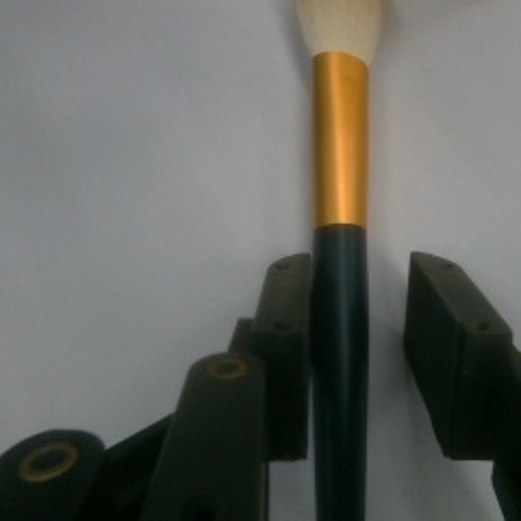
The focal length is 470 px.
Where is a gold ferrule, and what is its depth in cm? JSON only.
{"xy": [341, 70], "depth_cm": 9.9}
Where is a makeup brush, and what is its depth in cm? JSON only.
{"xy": [341, 22], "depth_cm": 10.4}
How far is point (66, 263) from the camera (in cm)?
11.9
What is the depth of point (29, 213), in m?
0.124
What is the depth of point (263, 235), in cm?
12.0
